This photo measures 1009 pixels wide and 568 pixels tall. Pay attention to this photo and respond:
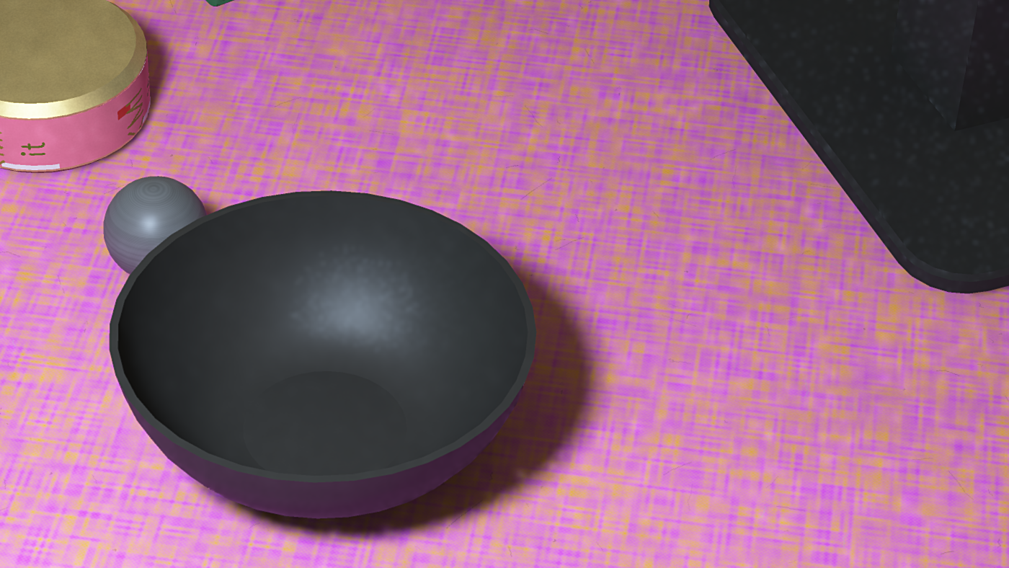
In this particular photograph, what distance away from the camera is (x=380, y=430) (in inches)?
39.05

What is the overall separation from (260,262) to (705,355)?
0.555 feet

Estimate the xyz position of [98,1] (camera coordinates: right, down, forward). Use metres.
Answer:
(-0.165, -0.115, 1.125)

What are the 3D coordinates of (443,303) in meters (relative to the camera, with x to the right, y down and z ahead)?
(-0.022, 0.007, 1.011)

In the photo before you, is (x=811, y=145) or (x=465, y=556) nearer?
(x=465, y=556)

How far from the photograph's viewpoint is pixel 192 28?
1171 mm

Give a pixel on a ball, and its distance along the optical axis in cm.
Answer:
[147, 218], 102.5 cm

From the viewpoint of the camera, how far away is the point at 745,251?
107.7cm

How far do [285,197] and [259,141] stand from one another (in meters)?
0.112

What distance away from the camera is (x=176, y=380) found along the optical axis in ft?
3.242

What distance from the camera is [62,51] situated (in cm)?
109.9

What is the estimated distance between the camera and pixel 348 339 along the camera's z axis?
1.021 m

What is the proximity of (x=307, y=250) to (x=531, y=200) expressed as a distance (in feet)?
0.375

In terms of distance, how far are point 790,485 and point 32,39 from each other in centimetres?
35.7

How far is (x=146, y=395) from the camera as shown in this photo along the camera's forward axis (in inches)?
38.03

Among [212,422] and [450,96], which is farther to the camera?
[450,96]

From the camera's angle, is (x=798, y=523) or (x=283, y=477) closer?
(x=283, y=477)

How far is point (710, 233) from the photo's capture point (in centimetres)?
108.4
